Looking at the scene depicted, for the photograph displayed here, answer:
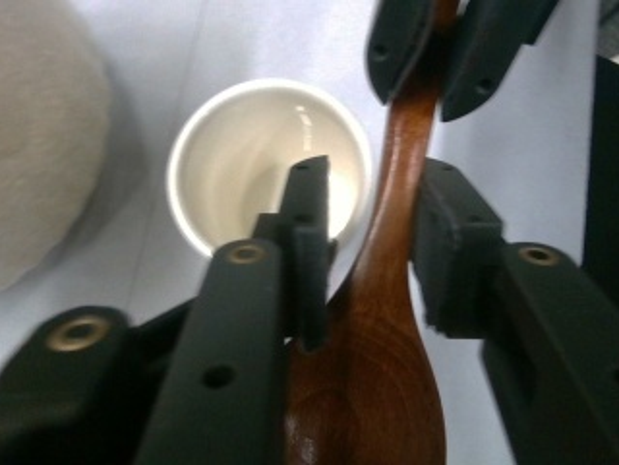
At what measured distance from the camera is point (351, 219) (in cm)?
12.6

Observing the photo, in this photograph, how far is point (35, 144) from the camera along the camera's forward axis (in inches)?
5.80

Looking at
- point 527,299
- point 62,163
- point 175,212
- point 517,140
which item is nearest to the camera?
point 527,299

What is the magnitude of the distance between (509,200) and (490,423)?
9.9 centimetres

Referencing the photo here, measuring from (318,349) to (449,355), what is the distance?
119 mm

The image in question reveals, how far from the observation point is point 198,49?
0.217 meters

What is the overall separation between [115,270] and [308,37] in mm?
147

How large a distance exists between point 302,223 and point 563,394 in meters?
0.051

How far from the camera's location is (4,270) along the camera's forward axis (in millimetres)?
166

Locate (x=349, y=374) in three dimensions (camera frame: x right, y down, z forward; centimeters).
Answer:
(0.8, 3.0, 8.7)

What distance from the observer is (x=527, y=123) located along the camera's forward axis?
0.196 metres

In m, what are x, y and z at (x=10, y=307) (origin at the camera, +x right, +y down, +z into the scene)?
(-0.137, 0.034, 0.203)

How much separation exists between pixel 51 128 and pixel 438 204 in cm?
13.8

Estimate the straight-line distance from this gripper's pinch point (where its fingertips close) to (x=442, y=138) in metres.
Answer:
0.112

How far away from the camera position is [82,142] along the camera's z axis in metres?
0.172

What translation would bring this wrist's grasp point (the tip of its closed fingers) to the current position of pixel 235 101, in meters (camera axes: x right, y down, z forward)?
(-0.036, -0.037, 0.029)

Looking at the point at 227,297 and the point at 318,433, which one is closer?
the point at 227,297

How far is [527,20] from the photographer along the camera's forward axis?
8.6 cm

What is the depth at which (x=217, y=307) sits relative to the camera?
0.208 ft

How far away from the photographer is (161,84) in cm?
21.5

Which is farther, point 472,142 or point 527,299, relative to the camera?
point 472,142

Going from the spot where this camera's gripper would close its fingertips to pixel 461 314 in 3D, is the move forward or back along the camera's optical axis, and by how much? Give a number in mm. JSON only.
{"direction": "back", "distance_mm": 28}

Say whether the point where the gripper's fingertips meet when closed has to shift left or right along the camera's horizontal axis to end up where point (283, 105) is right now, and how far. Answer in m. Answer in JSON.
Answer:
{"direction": "left", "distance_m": 0.021}

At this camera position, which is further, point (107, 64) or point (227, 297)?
point (107, 64)

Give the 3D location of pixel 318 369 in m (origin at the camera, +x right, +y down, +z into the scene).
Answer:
(0.002, 0.027, 0.083)

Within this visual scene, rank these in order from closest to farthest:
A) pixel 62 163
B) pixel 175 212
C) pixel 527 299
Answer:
pixel 527 299
pixel 175 212
pixel 62 163

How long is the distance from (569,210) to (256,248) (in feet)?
0.560
